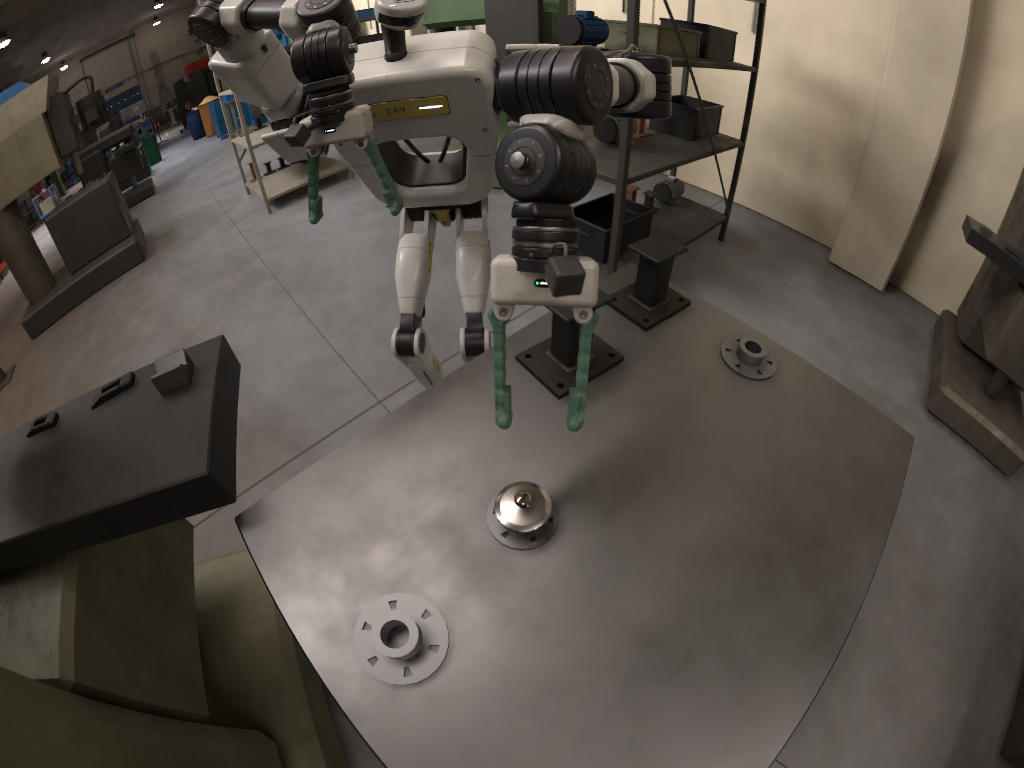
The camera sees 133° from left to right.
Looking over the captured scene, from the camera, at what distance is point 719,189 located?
328.2 centimetres

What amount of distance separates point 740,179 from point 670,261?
3219 mm

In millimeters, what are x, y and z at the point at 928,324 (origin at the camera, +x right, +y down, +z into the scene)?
(2998, -428, 2155)

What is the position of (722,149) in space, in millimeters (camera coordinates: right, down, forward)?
(1184, -1319, 2049)

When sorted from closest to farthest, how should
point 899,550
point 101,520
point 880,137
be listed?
point 101,520 < point 899,550 < point 880,137

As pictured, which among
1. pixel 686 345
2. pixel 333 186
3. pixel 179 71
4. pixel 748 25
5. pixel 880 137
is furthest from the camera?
pixel 179 71

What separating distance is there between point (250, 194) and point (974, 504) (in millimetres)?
6365

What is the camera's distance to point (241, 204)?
3753 mm

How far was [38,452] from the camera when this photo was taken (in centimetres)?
46.7

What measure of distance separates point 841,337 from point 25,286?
6.689 metres

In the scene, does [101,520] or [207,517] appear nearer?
[101,520]

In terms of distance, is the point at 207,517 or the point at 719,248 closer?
the point at 207,517

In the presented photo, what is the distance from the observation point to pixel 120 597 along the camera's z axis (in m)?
0.531

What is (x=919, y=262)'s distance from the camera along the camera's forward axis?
2.186m

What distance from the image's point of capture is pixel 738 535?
1.611ft

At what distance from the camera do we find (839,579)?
0.427m

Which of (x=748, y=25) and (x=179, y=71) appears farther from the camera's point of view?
(x=179, y=71)

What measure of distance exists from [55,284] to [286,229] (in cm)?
283.4

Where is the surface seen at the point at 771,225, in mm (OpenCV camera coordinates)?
(2096, -1281, 2987)

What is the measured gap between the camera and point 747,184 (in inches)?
120.13

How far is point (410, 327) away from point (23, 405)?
139.40 inches

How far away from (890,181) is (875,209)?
241 millimetres

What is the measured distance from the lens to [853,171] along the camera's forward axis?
228.2cm
